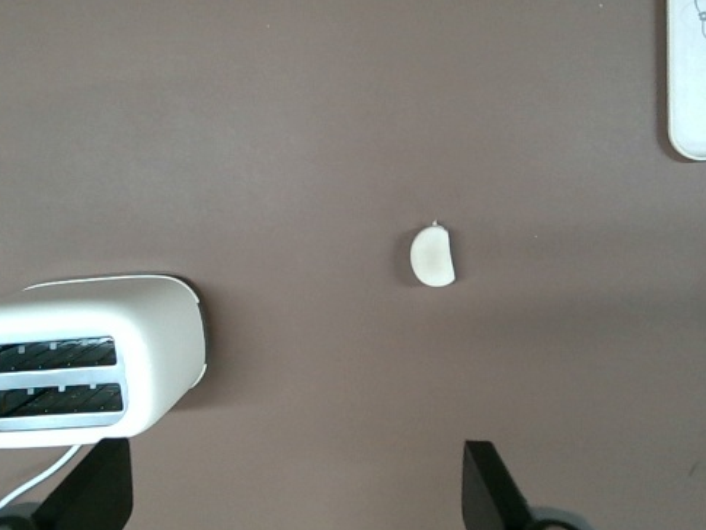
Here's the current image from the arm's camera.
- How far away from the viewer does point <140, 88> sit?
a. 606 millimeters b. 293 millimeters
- a. 606 millimeters
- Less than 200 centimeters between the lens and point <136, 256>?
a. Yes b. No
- a. Yes
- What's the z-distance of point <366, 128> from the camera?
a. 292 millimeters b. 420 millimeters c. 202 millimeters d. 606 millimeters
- d. 606 millimeters
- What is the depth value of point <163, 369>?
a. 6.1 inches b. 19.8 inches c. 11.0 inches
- b. 19.8 inches
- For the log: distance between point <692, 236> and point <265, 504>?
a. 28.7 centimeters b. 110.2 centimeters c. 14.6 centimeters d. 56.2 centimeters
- d. 56.2 centimeters
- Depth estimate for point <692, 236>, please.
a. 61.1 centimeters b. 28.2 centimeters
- a. 61.1 centimeters
